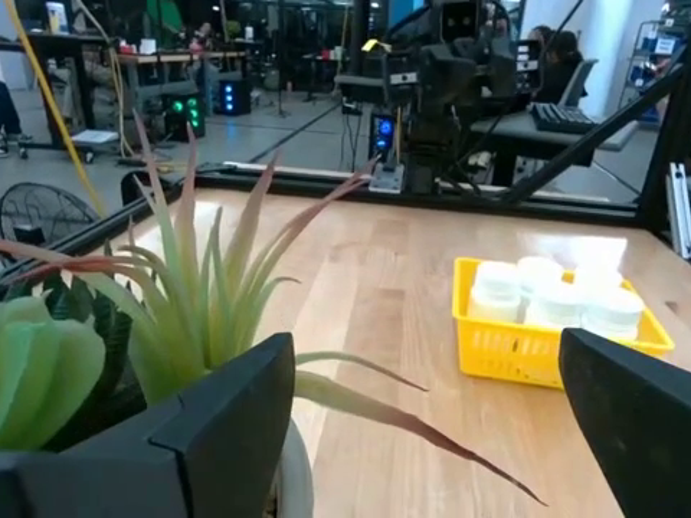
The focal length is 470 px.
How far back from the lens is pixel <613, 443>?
81 mm
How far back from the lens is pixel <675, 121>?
625 mm
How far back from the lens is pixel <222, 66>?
4157 mm
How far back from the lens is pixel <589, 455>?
278 mm
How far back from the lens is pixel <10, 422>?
99 mm
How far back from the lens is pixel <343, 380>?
338 mm
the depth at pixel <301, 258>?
536 mm
